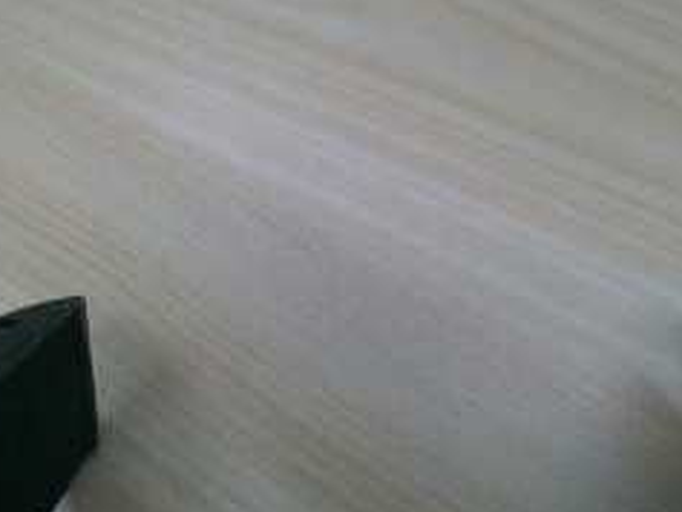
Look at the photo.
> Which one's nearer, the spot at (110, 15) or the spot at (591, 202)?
the spot at (591, 202)
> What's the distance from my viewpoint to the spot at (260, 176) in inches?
4.7 inches
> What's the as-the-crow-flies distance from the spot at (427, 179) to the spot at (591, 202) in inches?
1.2 inches
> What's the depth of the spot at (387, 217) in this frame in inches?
4.5 inches
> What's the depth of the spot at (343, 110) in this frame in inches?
5.0 inches
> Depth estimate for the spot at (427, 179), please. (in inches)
4.7 inches
